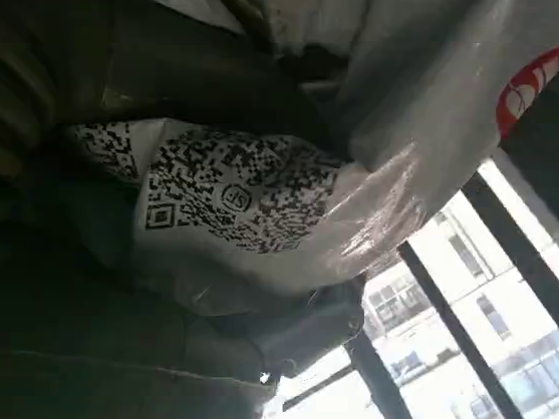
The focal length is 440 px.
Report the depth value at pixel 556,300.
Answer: 2.35 metres
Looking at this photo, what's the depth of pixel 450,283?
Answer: 2.57 metres
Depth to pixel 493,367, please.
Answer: 2.37 metres
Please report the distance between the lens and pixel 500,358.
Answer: 2.38 metres
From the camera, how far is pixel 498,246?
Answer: 2.54 metres
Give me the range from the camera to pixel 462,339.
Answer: 2.47 metres
